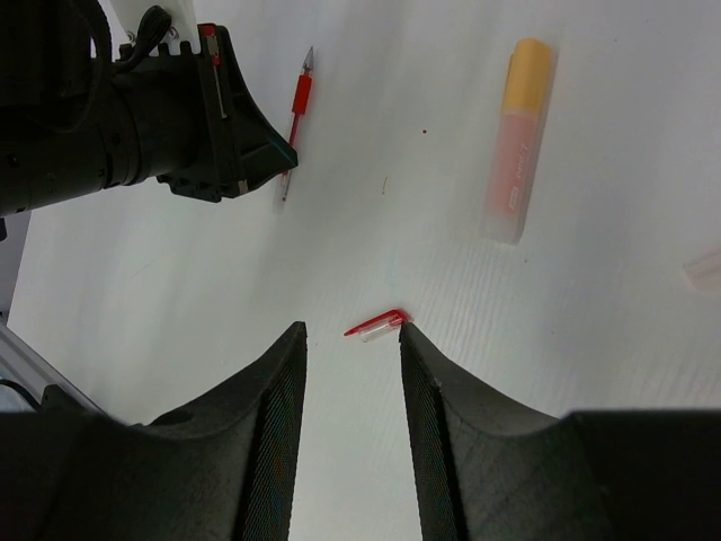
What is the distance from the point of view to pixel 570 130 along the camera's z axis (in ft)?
0.824

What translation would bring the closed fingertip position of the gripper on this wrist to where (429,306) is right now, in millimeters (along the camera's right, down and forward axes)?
(48, 2, 140)

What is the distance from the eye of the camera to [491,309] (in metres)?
0.268

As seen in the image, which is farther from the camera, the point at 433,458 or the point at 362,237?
the point at 362,237

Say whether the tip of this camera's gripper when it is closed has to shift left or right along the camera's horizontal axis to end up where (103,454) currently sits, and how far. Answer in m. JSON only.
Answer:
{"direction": "left", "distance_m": 0.019}

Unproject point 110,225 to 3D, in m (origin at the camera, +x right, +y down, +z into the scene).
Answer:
(-0.276, -0.051, 0.488)

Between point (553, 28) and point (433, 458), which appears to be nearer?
point (433, 458)

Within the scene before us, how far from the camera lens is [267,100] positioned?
1.231 ft

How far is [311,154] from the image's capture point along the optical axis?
347mm

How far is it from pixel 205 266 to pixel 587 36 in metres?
0.338

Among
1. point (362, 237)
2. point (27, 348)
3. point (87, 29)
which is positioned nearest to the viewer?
point (87, 29)

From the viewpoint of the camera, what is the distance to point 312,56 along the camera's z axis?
0.353 m

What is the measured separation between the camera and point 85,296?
506mm

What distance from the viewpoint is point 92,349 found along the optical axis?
490mm

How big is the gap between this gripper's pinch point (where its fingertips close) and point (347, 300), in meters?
0.173

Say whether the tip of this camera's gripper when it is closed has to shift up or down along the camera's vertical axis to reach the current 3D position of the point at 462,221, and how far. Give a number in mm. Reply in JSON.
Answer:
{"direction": "up", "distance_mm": 53}

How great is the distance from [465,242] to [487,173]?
0.045 metres

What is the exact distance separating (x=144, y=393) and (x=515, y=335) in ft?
1.195

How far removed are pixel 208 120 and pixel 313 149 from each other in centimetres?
11.3

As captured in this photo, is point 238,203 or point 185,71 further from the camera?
point 238,203

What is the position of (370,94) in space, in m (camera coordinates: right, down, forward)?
(0.008, -0.130, 0.323)

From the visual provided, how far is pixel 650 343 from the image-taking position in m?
0.225

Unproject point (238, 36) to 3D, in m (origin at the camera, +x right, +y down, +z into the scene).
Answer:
(-0.110, -0.215, 0.400)

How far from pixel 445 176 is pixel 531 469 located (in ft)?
0.853

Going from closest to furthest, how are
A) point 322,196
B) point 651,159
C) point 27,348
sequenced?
point 651,159 → point 322,196 → point 27,348

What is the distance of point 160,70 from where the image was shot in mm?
244

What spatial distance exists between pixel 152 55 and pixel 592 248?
269 millimetres
